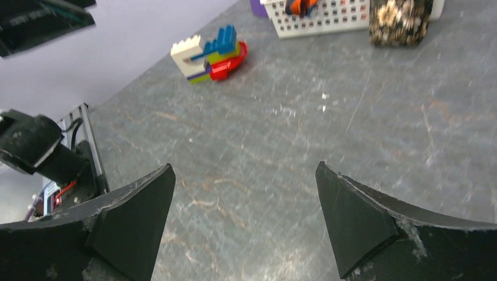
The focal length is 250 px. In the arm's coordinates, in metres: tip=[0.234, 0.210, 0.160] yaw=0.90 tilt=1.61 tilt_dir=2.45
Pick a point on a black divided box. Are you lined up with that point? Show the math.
Black divided box: pixel (37, 20)
Spot straight below the gripper: (300, 250)
Gap right in the picture ~ -0.175 m
Gap up in the picture ~ 0.156 m
Picture right, in the arm's axes = (cos(yaw), sin(yaw)) = (cos(0.90), sin(0.90)) = (0.622, 0.783)
Picture up, in the arm's axes = (-sin(yaw), cos(yaw)) = (-0.783, 0.622)
Move = gap right * picture right + gap up * picture up = -0.175 * (0.622, 0.783) + 0.156 * (-0.783, 0.622) = (-0.231, -0.040) m
New position = tip + move = (0.234, 0.210) + (-0.231, -0.040) = (0.003, 0.170) m
Distance to move = sqrt((-0.231)**2 + (-0.040)**2) = 0.234 m
Lined up (within 0.02 m)? 0.234 >= 0.02, so no
